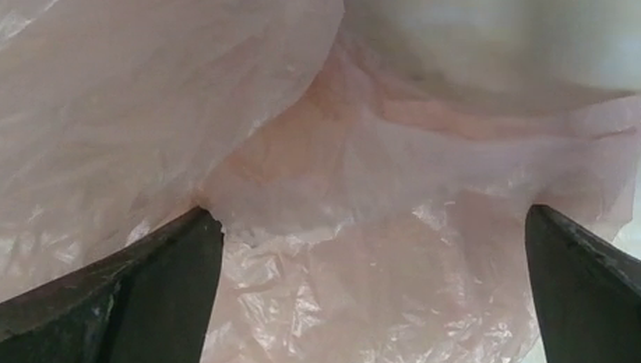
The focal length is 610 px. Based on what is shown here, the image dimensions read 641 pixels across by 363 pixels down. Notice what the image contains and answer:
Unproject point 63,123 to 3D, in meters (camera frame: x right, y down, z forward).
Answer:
(-0.064, -0.015, 0.158)

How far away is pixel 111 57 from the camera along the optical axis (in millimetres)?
147

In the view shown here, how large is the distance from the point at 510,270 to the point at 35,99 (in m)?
0.129

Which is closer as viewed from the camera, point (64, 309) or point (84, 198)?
point (64, 309)

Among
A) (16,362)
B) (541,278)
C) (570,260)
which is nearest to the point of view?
(16,362)

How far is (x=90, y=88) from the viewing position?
15.2 centimetres

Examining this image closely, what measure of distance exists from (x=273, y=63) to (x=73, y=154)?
2.35 inches

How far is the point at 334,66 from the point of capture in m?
0.141

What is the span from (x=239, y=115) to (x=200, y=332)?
5.0cm

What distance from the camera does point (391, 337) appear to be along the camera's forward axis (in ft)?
0.564

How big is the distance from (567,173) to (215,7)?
0.092 metres

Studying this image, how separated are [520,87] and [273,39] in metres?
0.059

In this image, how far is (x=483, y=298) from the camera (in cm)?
16.3

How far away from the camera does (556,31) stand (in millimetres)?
128

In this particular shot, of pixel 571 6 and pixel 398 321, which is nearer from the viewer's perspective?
pixel 571 6

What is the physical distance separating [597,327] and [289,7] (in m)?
0.090

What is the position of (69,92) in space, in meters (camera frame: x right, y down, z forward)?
(-0.061, -0.022, 0.154)

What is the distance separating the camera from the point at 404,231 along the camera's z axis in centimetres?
15.6

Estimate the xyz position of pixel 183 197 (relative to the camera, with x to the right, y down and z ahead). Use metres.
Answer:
(-0.035, 0.004, 0.162)

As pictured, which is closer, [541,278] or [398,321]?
[541,278]

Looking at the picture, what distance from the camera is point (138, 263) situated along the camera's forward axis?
0.354 ft

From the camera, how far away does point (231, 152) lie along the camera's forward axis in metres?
0.153

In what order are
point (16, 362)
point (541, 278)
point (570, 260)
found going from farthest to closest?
point (541, 278) > point (570, 260) > point (16, 362)
